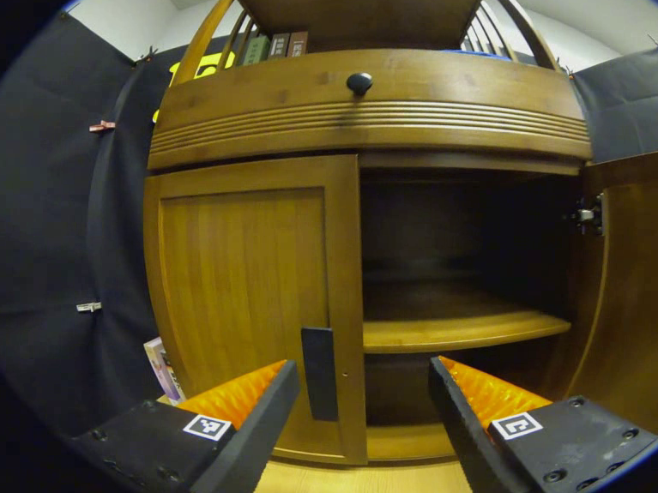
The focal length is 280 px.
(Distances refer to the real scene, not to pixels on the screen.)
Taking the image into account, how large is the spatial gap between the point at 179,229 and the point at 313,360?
0.233m

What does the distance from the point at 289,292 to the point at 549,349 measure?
37.1cm

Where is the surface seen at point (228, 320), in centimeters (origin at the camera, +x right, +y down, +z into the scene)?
(-12.3, 10.1, 30.7)

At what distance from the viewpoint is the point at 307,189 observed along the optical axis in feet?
0.899

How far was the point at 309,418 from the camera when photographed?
30.8 centimetres

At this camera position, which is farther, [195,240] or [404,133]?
[195,240]

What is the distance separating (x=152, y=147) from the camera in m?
0.298

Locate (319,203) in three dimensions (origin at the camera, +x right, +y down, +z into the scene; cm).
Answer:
(-1.0, -4.9, 27.4)

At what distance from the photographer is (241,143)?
0.906ft

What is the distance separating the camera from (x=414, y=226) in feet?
1.987

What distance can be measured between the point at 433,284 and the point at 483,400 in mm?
486

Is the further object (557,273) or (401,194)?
(401,194)

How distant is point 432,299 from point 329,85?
40.1 centimetres

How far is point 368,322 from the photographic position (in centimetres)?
35.5

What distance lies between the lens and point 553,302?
0.282 m

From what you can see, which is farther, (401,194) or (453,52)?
(401,194)

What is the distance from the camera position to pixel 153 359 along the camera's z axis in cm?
48.9

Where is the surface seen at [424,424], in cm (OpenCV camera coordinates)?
(17.6, 41.6, 42.1)

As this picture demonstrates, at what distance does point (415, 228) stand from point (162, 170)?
1.718 feet

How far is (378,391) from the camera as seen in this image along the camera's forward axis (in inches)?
22.58

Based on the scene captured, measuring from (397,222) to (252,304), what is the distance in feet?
1.384

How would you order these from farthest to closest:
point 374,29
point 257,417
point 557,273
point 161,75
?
1. point 161,75
2. point 374,29
3. point 557,273
4. point 257,417

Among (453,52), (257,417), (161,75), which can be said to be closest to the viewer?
(257,417)
